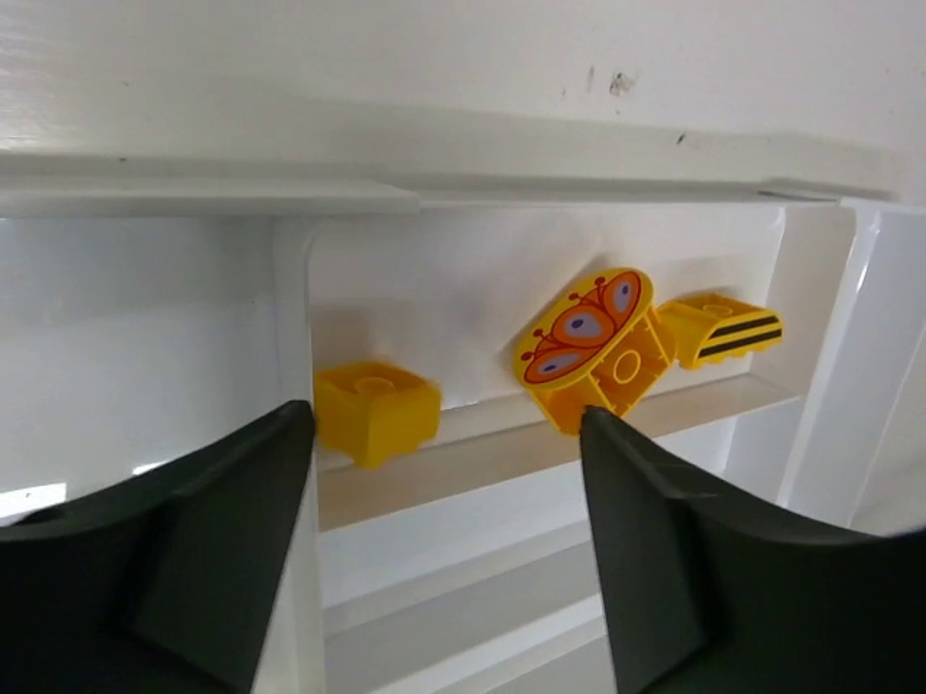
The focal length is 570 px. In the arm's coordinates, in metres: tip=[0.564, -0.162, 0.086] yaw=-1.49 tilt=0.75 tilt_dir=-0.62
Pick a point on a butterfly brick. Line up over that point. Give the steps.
Butterfly brick: at (586, 330)
Going straight down, the gripper lands at: (359, 351)
Gap right in the image ~ 0.080 m
Gap up in the image ~ 0.004 m
Image right, in the arm's axes = (cos(yaw), sin(yaw)) = (cos(-1.49), sin(-1.49)) = (0.081, -0.997)
Image up, in the arm's axes = (-sin(yaw), cos(yaw)) = (0.997, 0.081)
Move = gap right * image right + gap up * image up = 0.080 * (0.081, -0.997) + 0.004 * (0.997, 0.081) = (0.010, -0.079) m
Goal = tip + move = (0.564, -0.162) + (0.010, -0.079) = (0.574, -0.241) m
Distance to move = sqrt(0.010**2 + (-0.079)**2) = 0.080 m
Lined up to begin with (within 0.02 m)? 0.080 >= 0.02, so no
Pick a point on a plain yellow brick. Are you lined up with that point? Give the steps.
Plain yellow brick: at (374, 409)
Going straight down, the gripper lands at: (359, 351)
Gap right in the image ~ -0.007 m (measured parallel to the ground, though from here the point appears right of the landing spot)
Gap up in the image ~ -0.008 m
Image right, in the arm's axes = (cos(yaw), sin(yaw)) = (cos(-1.49), sin(-1.49)) = (0.081, -0.997)
Image up, in the arm's axes = (-sin(yaw), cos(yaw)) = (0.997, 0.081)
Move = gap right * image right + gap up * image up = -0.007 * (0.081, -0.997) + (-0.008) * (0.997, 0.081) = (-0.009, 0.006) m
Goal = tip + move = (0.564, -0.162) + (-0.009, 0.006) = (0.555, -0.156) m
Distance to move = sqrt((-0.009)**2 + 0.006**2) = 0.011 m
Lined up (within 0.02 m)? 0.011 < 0.02, so yes
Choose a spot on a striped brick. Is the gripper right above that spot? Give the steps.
Striped brick: at (724, 327)
Going straight down, the gripper lands at: (359, 351)
Gap right in the image ~ 0.153 m
Gap up in the image ~ -0.005 m (measured parallel to the ground, though from here the point appears above the landing spot)
Image right, in the arm's axes = (cos(yaw), sin(yaw)) = (cos(-1.49), sin(-1.49)) = (0.081, -0.997)
Image up, in the arm's axes = (-sin(yaw), cos(yaw)) = (0.997, 0.081)
Move = gap right * image right + gap up * image up = 0.153 * (0.081, -0.997) + (-0.005) * (0.997, 0.081) = (0.007, -0.153) m
Goal = tip + move = (0.564, -0.162) + (0.007, -0.153) = (0.571, -0.315) m
Distance to move = sqrt(0.007**2 + (-0.153)**2) = 0.153 m
Lined up (within 0.02 m)? 0.153 >= 0.02, so no
